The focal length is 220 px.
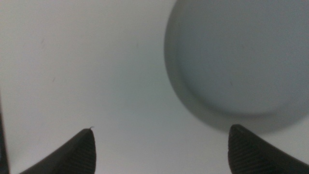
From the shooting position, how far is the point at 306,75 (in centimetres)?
24.2

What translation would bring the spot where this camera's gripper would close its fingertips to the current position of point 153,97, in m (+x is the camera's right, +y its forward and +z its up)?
(-0.005, 0.135, 0.019)

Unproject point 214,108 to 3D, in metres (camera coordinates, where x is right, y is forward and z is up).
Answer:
(0.070, 0.252, -0.025)

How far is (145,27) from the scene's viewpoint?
0.803 feet

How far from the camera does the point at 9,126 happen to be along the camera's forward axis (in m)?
0.266

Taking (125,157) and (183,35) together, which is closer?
(183,35)

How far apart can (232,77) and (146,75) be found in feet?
0.317

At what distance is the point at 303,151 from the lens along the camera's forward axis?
25.4cm

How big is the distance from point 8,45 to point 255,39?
279 millimetres

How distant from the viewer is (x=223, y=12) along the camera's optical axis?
239 mm

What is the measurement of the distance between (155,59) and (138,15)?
52 mm

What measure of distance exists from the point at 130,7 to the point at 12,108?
184 mm

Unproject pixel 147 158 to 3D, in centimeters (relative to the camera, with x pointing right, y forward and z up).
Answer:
(-0.8, 26.4, -8.6)

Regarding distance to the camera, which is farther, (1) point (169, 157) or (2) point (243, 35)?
(1) point (169, 157)

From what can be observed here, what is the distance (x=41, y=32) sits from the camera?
9.84 inches

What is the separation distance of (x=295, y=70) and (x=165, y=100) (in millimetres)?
148

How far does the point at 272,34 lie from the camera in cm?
24.0

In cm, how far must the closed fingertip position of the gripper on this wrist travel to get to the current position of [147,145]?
14.8

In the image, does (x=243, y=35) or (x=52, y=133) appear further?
(x=52, y=133)

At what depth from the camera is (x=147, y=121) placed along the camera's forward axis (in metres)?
0.258

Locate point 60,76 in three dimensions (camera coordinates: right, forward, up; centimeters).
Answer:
(-10.9, 25.6, 1.2)

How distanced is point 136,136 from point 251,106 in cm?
13.7

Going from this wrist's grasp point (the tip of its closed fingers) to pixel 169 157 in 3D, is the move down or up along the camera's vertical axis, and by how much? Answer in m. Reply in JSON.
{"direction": "down", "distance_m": 0.054}

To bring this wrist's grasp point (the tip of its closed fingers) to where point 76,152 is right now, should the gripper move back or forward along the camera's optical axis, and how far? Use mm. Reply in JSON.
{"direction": "back", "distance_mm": 25}

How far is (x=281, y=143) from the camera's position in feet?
0.831
